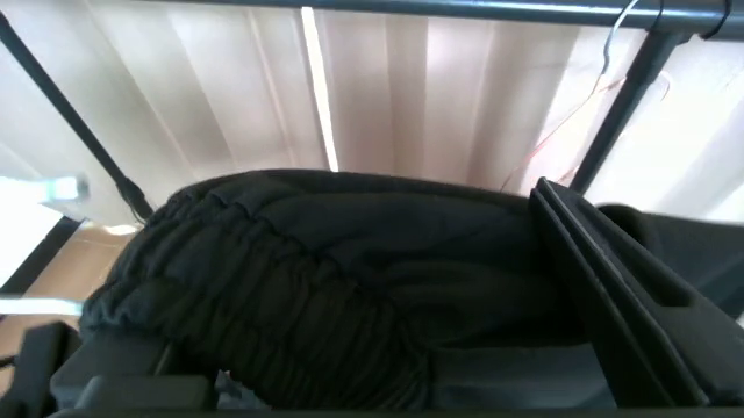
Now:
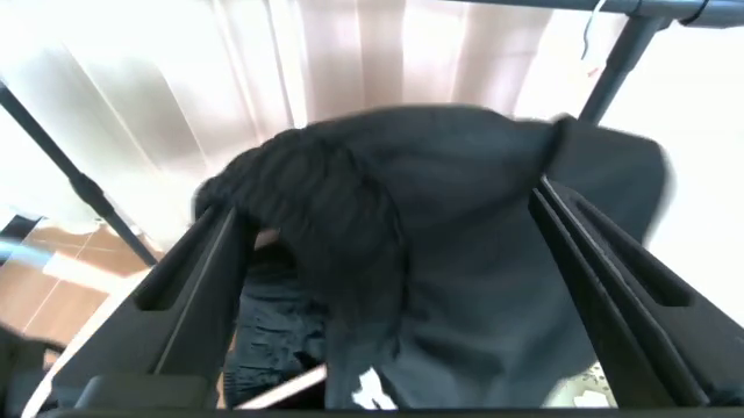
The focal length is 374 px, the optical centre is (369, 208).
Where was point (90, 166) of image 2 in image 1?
[135, 172]
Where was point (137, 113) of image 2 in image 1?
[178, 122]
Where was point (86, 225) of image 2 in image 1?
[126, 227]
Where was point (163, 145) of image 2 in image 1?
[199, 153]
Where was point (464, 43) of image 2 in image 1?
[488, 58]
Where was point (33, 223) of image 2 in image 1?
[77, 224]
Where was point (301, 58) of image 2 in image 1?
[331, 72]
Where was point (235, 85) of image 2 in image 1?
[268, 97]
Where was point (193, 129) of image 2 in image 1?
[228, 138]
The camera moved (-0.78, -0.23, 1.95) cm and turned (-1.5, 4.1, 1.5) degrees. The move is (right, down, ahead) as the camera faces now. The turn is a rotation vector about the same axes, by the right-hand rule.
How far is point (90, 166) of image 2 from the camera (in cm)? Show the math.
Match in image 1: (135, 172)
Lens distortion: small
Without the rotation = (135, 172) rotated by (1.5, -4.1, -1.5) degrees = (94, 167)
Shift in x = 94 - 90 = 4 px, too small to triangulate
Depth by eye ≈ 102.6 cm
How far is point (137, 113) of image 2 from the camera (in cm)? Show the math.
Match in image 1: (178, 122)
Lens distortion: small
Without the rotation = (178, 122) rotated by (1.5, -4.1, -1.5) degrees = (139, 114)
Shift in x = 139 - 137 = 2 px, too small to triangulate
Depth by eye ≈ 83.2 cm
